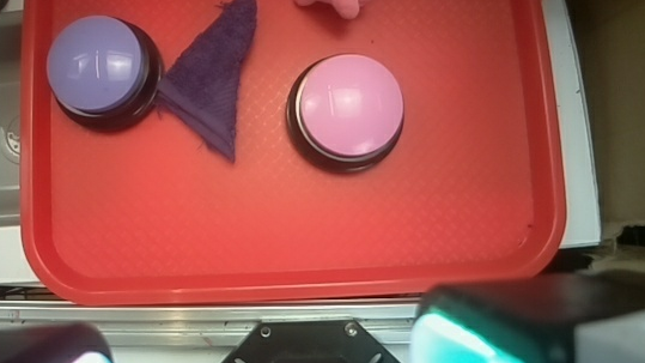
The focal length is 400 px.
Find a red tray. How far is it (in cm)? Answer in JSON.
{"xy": [266, 249], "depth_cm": 29.8}
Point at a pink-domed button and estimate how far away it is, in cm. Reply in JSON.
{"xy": [347, 108], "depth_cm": 27.3}
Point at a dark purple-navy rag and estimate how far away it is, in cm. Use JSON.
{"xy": [211, 80], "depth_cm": 29.1}
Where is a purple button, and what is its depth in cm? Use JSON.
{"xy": [97, 68], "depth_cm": 27.9}
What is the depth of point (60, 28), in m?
0.31
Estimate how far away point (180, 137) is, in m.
0.30
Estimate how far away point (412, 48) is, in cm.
31.1
